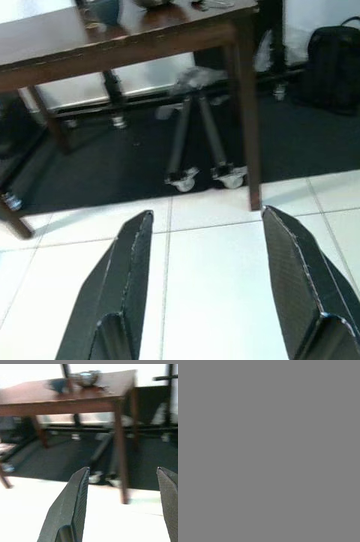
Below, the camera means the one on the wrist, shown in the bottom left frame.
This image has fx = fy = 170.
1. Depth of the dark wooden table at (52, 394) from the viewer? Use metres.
0.910 metres.
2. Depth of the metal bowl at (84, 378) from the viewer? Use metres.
0.893 metres.
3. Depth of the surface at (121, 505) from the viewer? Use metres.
1.034 metres.
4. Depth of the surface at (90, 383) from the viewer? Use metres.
0.906 metres.
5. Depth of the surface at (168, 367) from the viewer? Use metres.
1.226 metres.
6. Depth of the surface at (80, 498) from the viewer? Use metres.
0.081 metres.
